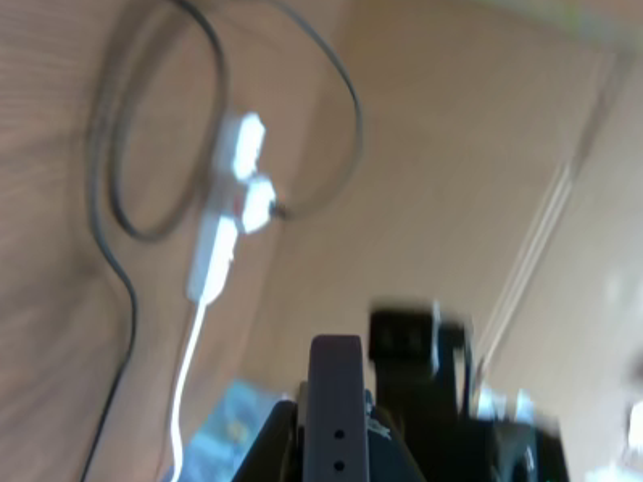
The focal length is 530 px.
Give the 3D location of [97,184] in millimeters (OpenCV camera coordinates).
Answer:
(-146, -37, 346)

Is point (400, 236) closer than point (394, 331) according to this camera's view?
No

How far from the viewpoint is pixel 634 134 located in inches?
31.80

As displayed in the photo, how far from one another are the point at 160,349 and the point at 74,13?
0.382 metres

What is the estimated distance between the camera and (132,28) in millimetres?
324

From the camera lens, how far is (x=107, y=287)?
0.407m

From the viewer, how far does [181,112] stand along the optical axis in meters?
0.424

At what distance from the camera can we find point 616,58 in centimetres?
78.7

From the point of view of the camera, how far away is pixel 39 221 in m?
0.304

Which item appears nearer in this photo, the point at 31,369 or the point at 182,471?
the point at 31,369

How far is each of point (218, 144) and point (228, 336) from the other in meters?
0.427

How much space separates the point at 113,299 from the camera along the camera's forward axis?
0.426 meters

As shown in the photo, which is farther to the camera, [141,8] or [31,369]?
[31,369]

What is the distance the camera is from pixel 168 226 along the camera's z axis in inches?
18.98

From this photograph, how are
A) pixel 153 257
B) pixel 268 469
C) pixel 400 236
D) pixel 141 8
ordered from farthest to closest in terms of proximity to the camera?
pixel 400 236 → pixel 153 257 → pixel 141 8 → pixel 268 469

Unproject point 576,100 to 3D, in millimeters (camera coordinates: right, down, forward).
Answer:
(403, -222, 813)

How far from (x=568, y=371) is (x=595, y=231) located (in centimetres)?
26.4

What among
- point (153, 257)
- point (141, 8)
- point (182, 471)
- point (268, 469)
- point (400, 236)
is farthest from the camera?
point (182, 471)

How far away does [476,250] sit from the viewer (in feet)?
2.971

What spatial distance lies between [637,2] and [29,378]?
75.5cm

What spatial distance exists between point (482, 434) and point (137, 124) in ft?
0.987

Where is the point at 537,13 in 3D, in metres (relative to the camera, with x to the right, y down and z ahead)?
(0.334, -0.352, 0.795)

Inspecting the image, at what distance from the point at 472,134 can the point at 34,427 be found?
730 millimetres
